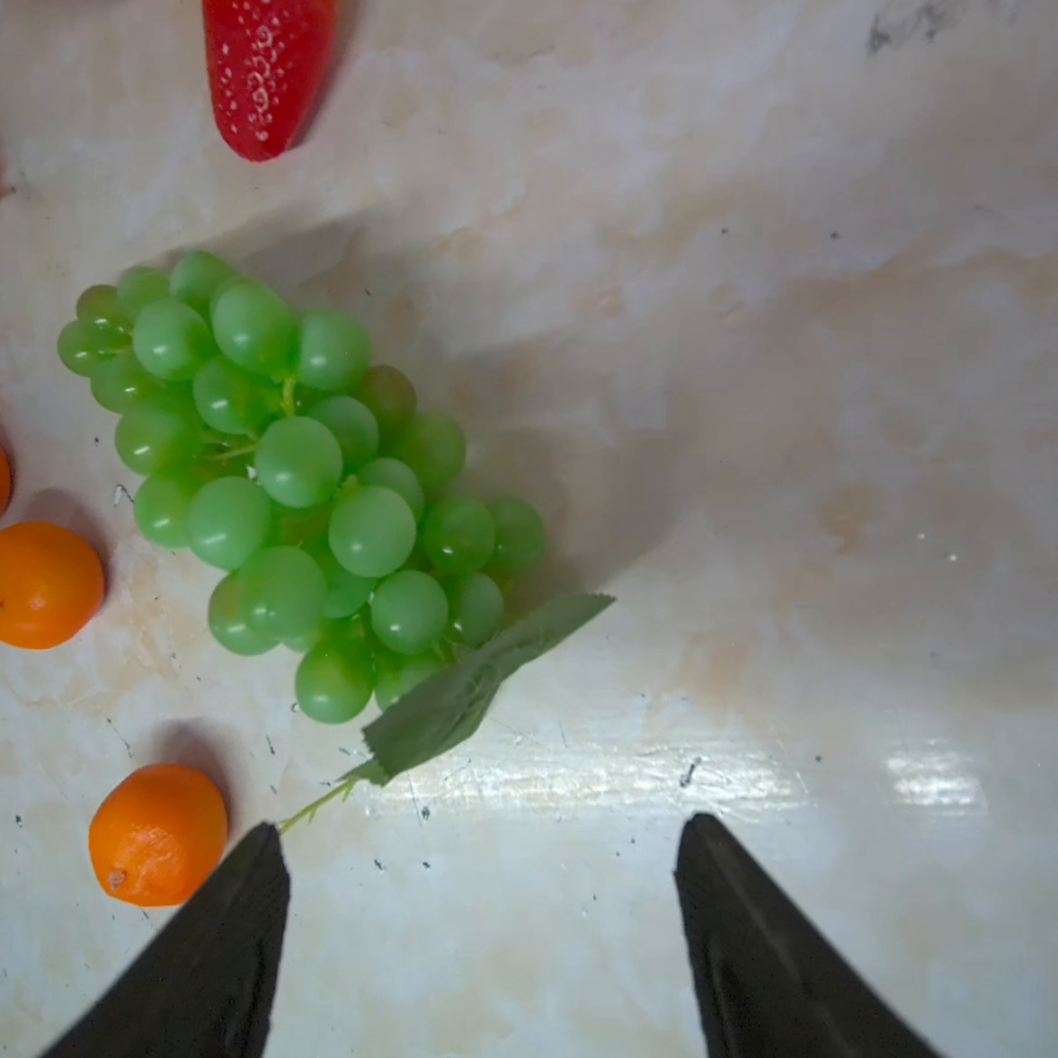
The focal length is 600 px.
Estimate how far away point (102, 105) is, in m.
0.225
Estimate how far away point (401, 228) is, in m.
0.185
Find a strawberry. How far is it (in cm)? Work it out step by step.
Pixel: (268, 32)
Endpoints: (208, 77), (323, 77)
Apparent size = 323 − 208 = 115 px
Real size ≈ 3.3 cm
Distance from the camera = focal length × real size ÷ apparent size = 600 × 3.3 ÷ 115 = 17.2 cm
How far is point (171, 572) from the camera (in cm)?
22.4
